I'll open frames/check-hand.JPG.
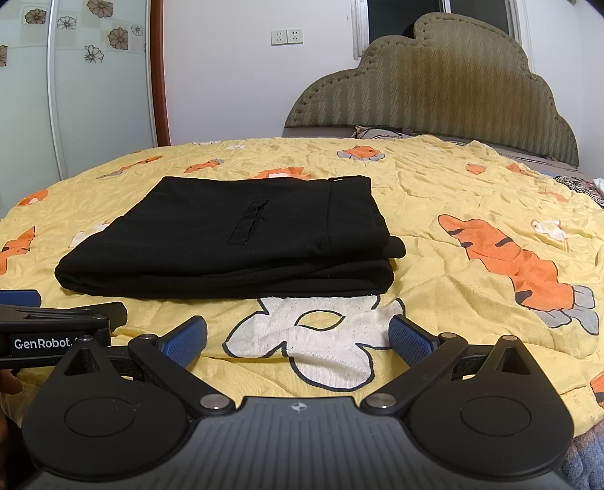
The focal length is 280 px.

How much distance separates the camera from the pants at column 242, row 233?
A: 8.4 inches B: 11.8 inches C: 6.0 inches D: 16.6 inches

A

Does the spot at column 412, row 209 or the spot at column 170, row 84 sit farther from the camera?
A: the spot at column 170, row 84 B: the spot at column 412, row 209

A

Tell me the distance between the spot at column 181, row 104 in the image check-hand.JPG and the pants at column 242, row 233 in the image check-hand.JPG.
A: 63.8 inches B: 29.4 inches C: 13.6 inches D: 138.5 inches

A

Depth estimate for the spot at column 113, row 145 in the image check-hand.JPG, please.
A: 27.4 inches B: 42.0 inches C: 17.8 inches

B

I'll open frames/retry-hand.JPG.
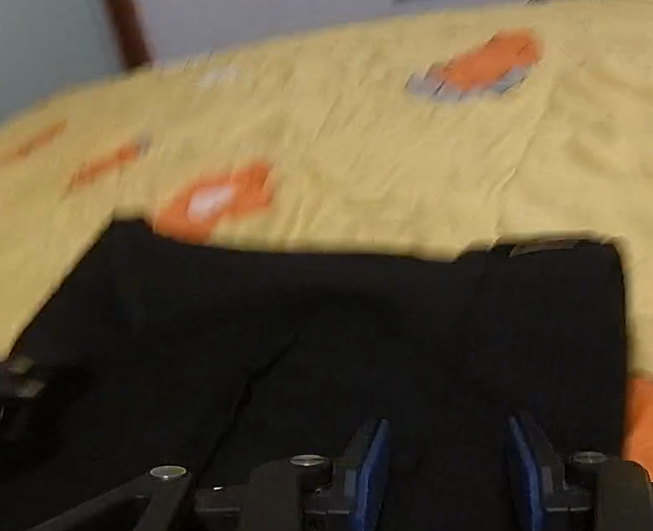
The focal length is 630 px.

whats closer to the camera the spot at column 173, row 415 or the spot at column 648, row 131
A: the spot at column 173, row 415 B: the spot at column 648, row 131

A

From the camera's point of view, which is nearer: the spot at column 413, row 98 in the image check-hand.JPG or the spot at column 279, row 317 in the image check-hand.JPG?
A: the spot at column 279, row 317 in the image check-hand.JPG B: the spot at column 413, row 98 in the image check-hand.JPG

A

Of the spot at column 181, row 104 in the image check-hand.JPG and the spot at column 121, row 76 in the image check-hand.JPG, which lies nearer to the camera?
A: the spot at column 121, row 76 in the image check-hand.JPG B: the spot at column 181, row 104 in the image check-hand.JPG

A

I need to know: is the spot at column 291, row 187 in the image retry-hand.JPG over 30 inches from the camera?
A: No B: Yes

A

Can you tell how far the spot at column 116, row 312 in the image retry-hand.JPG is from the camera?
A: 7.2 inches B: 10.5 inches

B

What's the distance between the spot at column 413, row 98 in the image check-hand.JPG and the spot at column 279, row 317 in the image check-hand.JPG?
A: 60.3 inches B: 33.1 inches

A

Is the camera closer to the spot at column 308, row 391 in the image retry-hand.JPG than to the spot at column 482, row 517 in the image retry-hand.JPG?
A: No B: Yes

A

